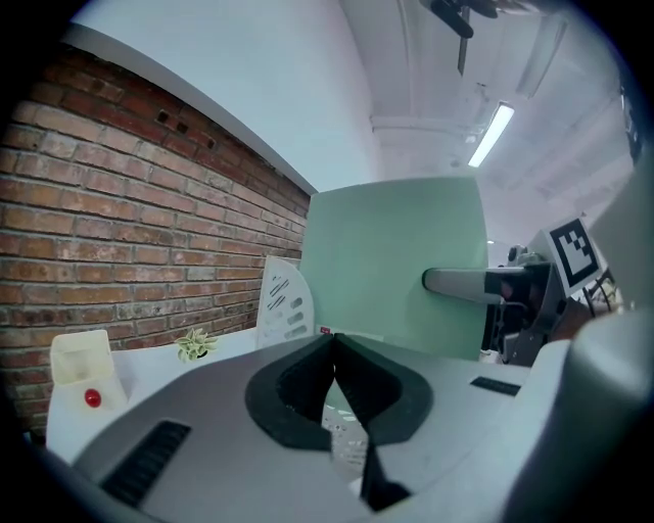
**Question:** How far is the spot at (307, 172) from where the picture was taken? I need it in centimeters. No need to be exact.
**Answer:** 72cm

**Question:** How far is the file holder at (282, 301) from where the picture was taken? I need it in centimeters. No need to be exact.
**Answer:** 21cm

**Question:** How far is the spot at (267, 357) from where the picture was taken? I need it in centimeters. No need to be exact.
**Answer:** 7cm

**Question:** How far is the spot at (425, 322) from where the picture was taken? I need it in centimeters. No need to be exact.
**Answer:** 14cm

